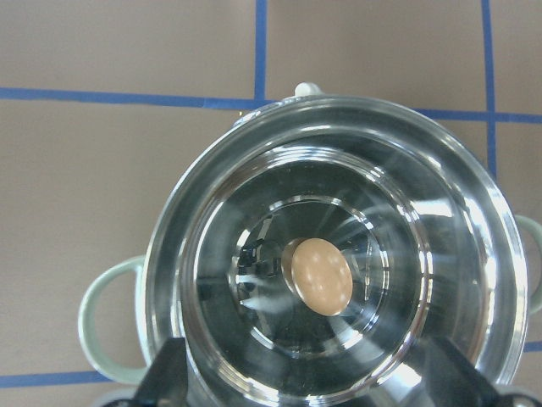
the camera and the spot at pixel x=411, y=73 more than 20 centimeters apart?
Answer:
Yep
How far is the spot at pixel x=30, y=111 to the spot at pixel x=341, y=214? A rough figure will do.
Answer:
~28 centimeters
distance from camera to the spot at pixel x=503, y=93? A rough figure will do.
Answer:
~41 centimeters
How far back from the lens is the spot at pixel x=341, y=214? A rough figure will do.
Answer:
~33 centimeters
